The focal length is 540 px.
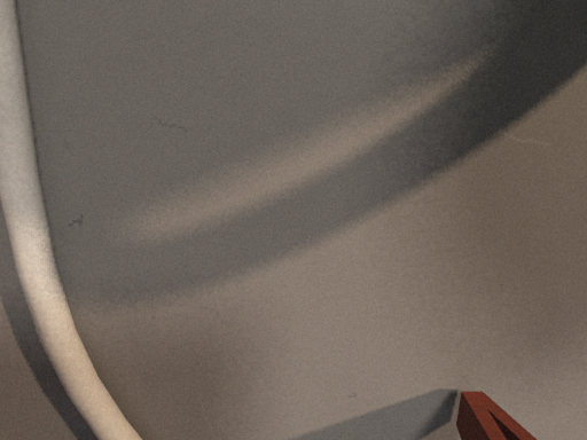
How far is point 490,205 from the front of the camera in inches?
3.56

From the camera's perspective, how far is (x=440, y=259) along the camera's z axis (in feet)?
0.310

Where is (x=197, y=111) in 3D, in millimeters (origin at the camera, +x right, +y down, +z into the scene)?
(-15, -17, 83)

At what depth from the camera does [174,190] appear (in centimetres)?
8.8

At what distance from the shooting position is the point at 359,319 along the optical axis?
9.9 cm

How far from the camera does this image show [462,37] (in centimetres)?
8.0

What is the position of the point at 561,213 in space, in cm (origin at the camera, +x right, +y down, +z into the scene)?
(4.5, -0.1, 9.1)

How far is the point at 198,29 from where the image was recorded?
7.8cm

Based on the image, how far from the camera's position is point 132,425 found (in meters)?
0.108

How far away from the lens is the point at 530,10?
7.8cm

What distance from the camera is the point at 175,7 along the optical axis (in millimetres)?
77

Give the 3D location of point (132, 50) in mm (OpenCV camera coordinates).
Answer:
(-24, -25, 79)
